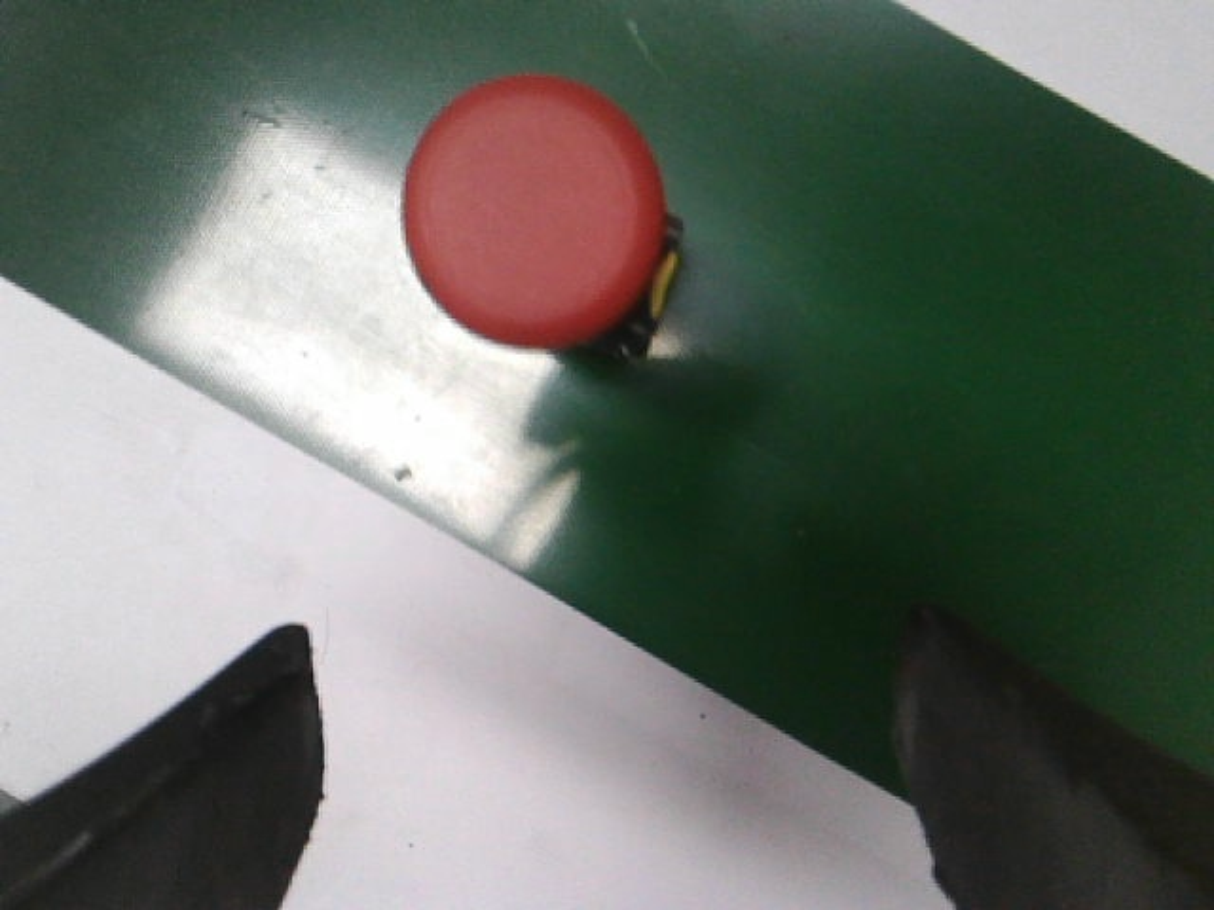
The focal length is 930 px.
**Question:** How wide is the red button, for grasping purposes?
**Answer:** Around 0.028 m.

